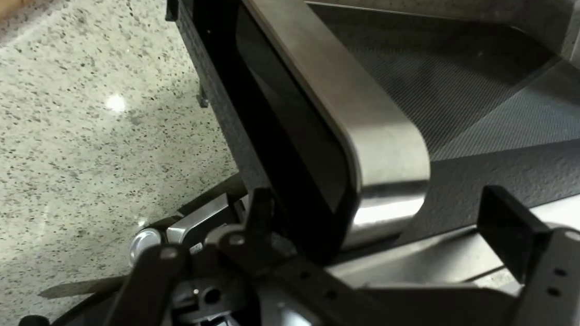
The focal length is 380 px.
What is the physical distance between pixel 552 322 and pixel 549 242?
0.048 metres

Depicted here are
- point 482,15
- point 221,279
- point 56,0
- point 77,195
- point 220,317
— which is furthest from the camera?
point 482,15

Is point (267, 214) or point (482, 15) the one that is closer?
point (267, 214)

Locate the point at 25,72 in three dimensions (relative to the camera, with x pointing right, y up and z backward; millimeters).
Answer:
(-202, 69, -302)

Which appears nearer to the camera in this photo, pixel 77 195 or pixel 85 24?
pixel 85 24

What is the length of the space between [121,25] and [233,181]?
23.9 centimetres

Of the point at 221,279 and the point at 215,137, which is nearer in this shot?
the point at 221,279

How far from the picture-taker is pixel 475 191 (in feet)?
0.578

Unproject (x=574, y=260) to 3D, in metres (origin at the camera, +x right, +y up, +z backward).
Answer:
(0.076, -0.026, -0.098)

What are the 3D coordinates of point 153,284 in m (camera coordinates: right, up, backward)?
(-0.034, -0.030, -0.096)

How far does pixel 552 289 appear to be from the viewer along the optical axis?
84mm

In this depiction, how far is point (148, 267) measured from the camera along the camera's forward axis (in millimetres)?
102

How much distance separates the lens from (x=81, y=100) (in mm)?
336

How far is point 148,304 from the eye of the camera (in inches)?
3.48

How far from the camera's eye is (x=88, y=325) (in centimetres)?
52.2

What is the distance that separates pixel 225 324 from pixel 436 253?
0.286 m

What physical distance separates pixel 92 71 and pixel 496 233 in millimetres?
317

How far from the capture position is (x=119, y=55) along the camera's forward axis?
0.319m

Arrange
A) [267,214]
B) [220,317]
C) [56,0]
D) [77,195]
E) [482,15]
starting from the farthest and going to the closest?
[482,15], [77,195], [220,317], [56,0], [267,214]

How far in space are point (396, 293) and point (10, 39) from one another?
31.9 cm

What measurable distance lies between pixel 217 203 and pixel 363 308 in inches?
15.43

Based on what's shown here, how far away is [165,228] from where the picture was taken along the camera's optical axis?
0.511 meters

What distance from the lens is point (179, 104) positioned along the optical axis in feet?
1.237
